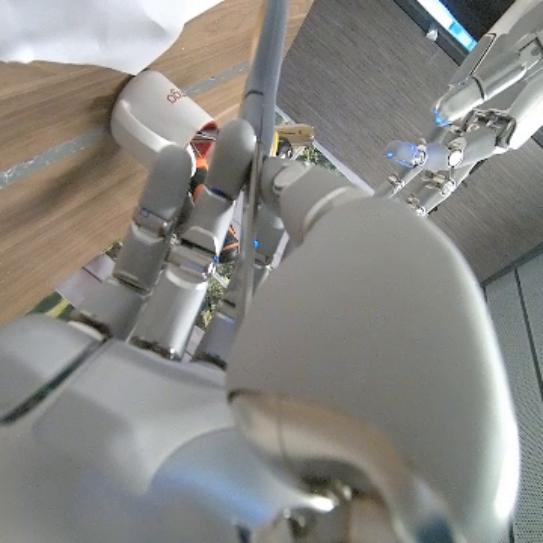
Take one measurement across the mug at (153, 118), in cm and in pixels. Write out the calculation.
Physical size: about 8.8 cm
Endpoints: (126, 150), (181, 89)
Apparent size = sqrt((181 - 126)^2 + (150 - 89)^2) = 82 px
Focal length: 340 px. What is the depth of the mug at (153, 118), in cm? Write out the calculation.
Distance = focal length * physical size / apparent size = 340 * 8.8 / 82 = 36.5 cm
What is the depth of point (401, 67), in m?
1.693
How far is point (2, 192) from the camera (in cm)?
30.5
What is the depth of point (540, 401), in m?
1.410
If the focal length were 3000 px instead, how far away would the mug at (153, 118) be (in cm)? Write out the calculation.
Distance = focal length * physical size / apparent size = 3000 * 8.8 / 82 = 322.0 cm
